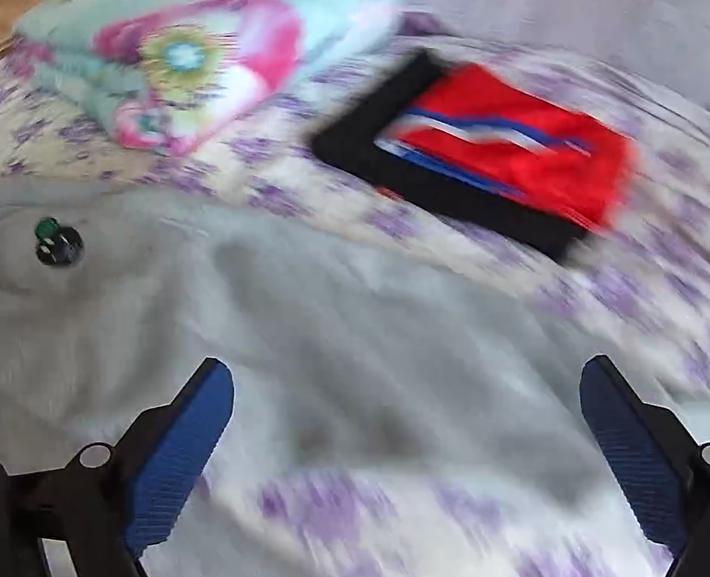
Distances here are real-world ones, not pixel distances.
Query: What's the distance between pixel column 408, row 429 and pixel column 531, row 520?
Result: Somewhere around 9.9cm.
Query: need distance pixel column 469, row 376 to pixel column 634, row 560
Result: About 18.2cm, straight-line.
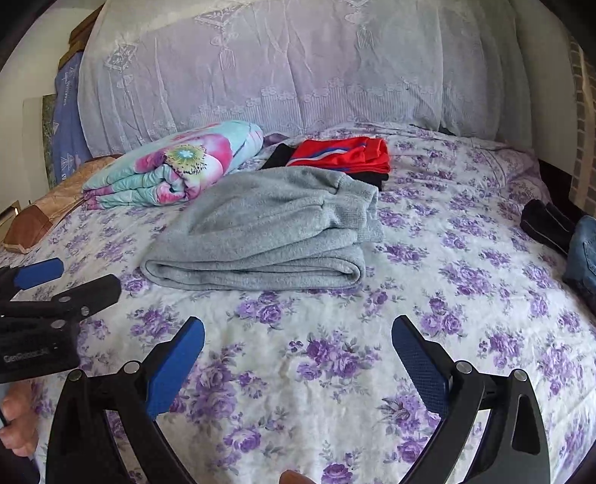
Query: What's the distance between pixel column 342, row 279 and pixel column 216, row 435?
Result: Somewhere around 16.9cm.
Query: need distance pixel column 211, row 337 to pixel column 456, row 120
Result: About 82.9cm, straight-line.
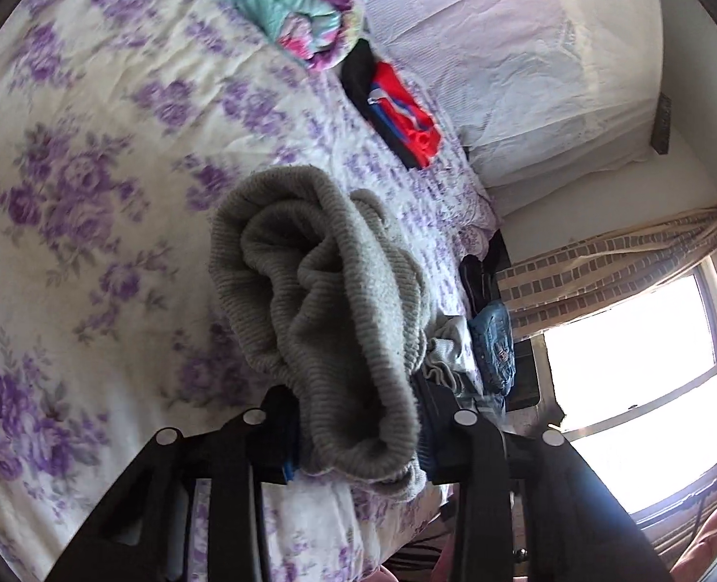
Query: What's the distance between pixel column 333, row 82 and pixel column 213, row 375?
Result: Somewhere around 44.1cm.
Query: need distance pixel column 449, row 118 to pixel column 289, row 96
Result: About 67.4cm, straight-line.
